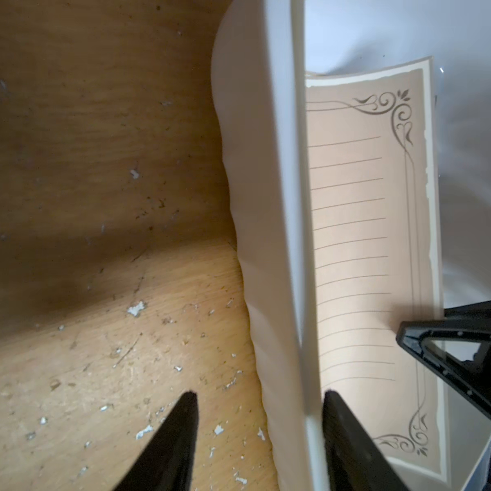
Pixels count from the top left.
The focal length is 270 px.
Calculate the tool-frame translation, excluding approach, that aligns the gripper with the paper at 374,186. (Unit: mm)

Right 73 mm, then up 44 mm

Checking: how far is the paper at 374,186 from my camera right now (mm)?

166 mm

